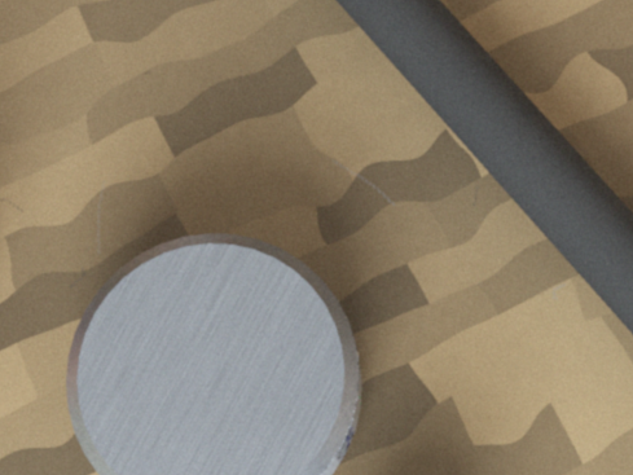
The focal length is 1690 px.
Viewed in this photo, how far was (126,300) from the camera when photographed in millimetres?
493

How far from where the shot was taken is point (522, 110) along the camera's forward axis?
1.677ft

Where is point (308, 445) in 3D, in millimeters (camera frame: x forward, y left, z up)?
(481, 2, -59)

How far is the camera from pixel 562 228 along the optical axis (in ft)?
1.655

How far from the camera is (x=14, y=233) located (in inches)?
21.11

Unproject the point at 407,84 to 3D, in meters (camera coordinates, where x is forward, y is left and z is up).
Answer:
(0.540, -0.029, 0.049)

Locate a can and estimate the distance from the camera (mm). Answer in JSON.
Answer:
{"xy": [214, 382], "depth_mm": 487}

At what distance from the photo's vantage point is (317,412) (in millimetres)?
483

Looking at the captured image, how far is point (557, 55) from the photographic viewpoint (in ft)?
1.770

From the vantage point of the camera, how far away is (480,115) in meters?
0.511

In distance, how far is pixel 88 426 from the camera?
486 mm
